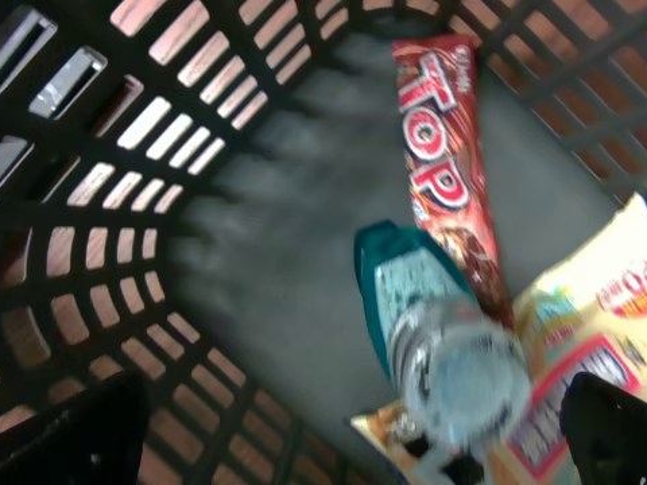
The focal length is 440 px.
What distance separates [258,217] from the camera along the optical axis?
27.4 centimetres

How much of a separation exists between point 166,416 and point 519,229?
0.727 ft

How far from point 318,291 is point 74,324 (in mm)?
134

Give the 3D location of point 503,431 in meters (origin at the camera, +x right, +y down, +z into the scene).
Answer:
(0.044, 0.046, 0.104)

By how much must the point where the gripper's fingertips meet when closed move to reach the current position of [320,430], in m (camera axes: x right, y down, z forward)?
(-0.007, 0.084, 0.179)

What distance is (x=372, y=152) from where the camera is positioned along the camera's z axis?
10.63 inches

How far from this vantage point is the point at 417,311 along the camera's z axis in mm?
124

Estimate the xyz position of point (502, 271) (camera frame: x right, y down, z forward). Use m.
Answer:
(0.108, 0.017, 0.257)

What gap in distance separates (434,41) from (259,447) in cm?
24.2

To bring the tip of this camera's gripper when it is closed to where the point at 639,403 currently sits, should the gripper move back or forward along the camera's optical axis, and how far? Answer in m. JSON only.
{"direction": "back", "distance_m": 0.023}

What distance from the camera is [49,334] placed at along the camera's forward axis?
0.569ft

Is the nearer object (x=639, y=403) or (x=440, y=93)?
(x=639, y=403)

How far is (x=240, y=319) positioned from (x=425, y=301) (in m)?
0.172

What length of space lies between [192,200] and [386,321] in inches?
6.64

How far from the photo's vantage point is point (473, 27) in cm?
23.1

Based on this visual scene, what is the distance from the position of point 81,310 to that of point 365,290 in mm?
127

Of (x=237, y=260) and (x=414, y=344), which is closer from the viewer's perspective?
(x=414, y=344)

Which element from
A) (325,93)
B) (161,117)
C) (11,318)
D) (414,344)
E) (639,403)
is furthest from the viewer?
(325,93)

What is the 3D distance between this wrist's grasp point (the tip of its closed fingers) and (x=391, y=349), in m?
0.034

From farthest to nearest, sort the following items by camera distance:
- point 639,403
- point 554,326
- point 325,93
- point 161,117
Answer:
point 325,93, point 554,326, point 161,117, point 639,403

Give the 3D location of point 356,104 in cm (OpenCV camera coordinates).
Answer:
(2.1, -8.5, 26.8)

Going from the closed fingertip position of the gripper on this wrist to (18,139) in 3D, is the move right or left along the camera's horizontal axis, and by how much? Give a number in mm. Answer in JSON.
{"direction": "left", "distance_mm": 100}

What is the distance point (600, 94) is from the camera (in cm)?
19.8

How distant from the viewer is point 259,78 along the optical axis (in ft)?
0.739

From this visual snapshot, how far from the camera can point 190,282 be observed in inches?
10.85

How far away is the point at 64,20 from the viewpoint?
0.124 metres
